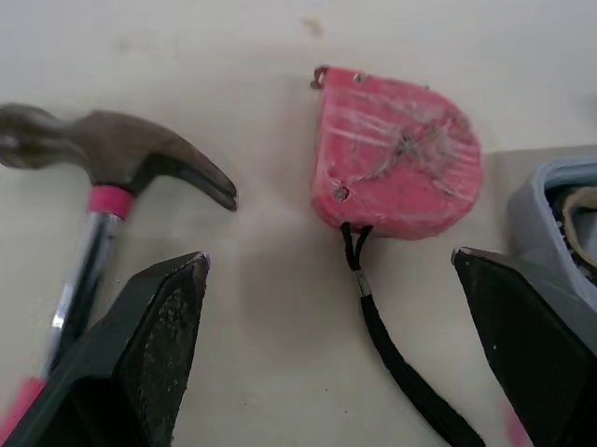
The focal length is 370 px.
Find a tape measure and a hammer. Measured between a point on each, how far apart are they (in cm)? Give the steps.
Tape measure: at (396, 158), depth ≈ 12.1 cm
Hammer: at (122, 158), depth ≈ 10.6 cm
Difference across the image ≈ 8.4 cm
Depth difference = 12.1 − 10.6 = 1.5 cm
Total distance = √(difference across the image² + depth difference²) = √(8.4² + 1.5²) = 8.5 cm
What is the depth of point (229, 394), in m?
0.098
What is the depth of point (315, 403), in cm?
10.1
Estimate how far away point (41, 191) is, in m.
0.112
